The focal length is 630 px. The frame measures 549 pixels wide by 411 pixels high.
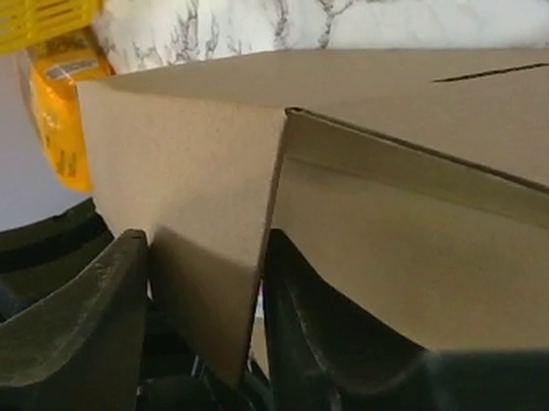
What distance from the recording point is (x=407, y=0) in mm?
204

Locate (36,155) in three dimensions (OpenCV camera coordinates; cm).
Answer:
(-28.5, -5.9, 73.0)

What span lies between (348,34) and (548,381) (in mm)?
217

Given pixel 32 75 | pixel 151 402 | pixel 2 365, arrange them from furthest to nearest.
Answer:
pixel 32 75 > pixel 151 402 > pixel 2 365

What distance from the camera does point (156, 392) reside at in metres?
0.519

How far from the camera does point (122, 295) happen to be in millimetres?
106

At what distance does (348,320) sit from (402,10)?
0.146 m

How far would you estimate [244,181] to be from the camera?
0.115 meters

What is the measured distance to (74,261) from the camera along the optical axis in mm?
238

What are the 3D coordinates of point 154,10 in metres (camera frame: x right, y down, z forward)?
(-0.083, -0.135, 0.423)

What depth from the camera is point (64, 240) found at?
10.07 inches

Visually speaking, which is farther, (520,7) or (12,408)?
(520,7)

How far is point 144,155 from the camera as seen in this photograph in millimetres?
161

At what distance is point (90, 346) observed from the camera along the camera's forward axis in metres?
0.084

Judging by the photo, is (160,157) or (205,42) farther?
(205,42)

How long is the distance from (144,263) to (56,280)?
110 mm

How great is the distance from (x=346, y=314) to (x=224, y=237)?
0.036 m

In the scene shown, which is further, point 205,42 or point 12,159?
point 12,159

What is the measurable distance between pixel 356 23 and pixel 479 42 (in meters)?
0.060

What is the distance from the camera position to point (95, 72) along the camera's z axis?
56.3 cm

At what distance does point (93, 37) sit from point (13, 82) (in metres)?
0.170

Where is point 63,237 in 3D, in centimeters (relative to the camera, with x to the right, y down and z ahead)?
(-8.7, 1.3, 25.6)

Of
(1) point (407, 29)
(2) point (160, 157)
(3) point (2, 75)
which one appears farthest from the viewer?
(3) point (2, 75)
